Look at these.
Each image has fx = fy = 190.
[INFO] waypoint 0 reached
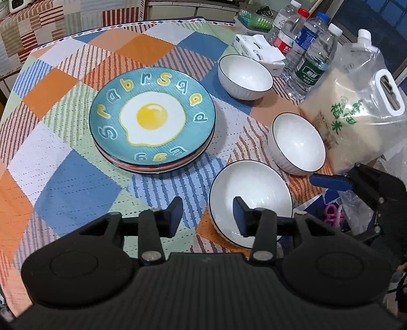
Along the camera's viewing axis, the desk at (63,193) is 228 millimeters out.
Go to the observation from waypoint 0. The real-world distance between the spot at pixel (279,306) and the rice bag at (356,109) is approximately 387 millimeters.
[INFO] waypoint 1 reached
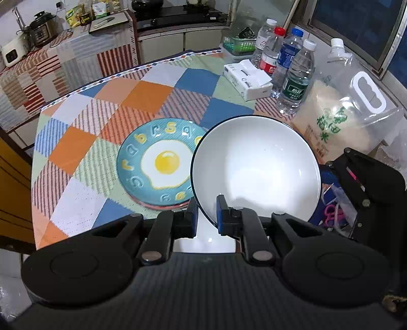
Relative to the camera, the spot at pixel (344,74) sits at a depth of 298 millimeters.
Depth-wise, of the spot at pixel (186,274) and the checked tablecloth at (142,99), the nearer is the spot at pixel (186,274).
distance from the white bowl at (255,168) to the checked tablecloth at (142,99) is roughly 436 millimeters
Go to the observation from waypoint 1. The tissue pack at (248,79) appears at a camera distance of 501 millimeters.
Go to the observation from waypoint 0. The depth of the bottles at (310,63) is 347 millimeters.
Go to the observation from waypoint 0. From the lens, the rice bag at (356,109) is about 275 millimeters away.
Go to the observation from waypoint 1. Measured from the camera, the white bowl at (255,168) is 191 millimeters away.
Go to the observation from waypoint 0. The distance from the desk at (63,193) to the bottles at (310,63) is 544 millimeters.
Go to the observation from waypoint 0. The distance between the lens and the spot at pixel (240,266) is 54 millimeters.
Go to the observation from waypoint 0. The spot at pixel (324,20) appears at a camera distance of 292 millimeters.
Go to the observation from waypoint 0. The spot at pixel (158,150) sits 270 millimeters from the camera.
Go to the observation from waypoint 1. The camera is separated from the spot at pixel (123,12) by 1058 millimeters.
